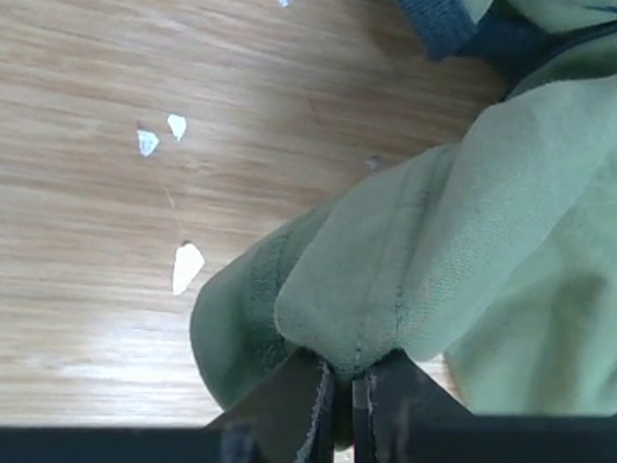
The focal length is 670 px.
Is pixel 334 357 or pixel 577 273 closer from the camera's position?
pixel 334 357

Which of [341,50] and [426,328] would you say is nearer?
[426,328]

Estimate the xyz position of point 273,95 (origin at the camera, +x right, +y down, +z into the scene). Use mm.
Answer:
(-11, -43, 216)

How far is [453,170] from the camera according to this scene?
14.7 centimetres

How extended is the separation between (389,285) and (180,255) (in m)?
0.108

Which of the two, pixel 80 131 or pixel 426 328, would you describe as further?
pixel 80 131

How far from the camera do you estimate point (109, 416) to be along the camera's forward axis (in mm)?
219

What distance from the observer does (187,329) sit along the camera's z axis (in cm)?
22.1

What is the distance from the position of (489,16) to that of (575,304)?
0.100 m

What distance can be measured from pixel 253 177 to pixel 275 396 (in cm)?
13.4

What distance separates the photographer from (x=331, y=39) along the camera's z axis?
0.218 metres

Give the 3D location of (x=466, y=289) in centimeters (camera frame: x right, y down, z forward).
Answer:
(3.2, 1.2, 13.1)

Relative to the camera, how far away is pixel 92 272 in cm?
20.9

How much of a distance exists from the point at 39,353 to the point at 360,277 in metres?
0.126

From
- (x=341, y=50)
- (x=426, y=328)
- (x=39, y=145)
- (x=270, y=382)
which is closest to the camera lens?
(x=270, y=382)

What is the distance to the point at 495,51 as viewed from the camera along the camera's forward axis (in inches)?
8.82

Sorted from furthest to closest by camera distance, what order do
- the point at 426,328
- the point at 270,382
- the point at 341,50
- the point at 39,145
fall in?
the point at 341,50
the point at 39,145
the point at 426,328
the point at 270,382

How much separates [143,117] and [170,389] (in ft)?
0.289

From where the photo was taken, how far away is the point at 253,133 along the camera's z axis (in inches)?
8.50

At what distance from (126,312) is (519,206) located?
0.427 feet

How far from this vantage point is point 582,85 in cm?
16.6

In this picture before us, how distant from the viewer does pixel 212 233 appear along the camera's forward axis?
21.8 centimetres

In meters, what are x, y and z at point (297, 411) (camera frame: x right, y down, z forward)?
(-0.001, 0.023, 0.085)
